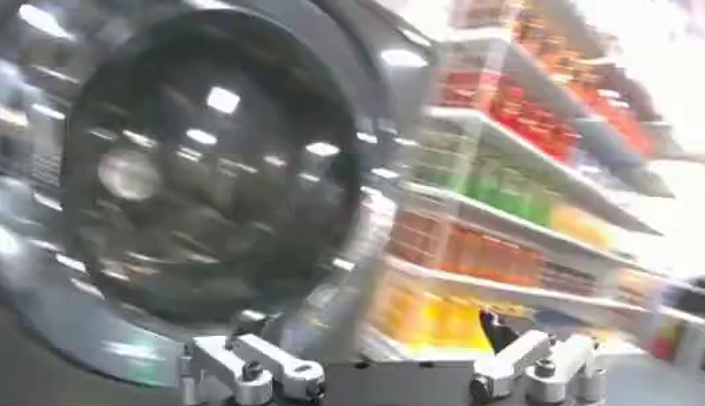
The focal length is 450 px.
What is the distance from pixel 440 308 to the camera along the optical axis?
1851 mm

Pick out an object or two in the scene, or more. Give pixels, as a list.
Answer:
- chrome-ringed machine door [186,163]

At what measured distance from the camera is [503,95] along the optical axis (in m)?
1.836

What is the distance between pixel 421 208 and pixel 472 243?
0.960 ft

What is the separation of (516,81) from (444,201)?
628 millimetres

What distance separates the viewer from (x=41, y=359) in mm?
521

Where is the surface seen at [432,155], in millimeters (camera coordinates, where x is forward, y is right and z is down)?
(1819, 325, -191)

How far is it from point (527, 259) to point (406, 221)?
31.43 inches

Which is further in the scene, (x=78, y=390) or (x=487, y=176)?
(x=487, y=176)

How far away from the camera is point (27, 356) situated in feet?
1.680

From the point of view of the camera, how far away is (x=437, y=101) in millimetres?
1815

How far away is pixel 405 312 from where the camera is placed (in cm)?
178.0

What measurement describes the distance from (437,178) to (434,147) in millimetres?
132

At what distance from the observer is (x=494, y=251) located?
2012 millimetres

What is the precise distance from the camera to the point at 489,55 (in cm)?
167.4

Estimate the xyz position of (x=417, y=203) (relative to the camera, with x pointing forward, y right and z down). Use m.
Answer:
(1.835, 0.267, 0.001)
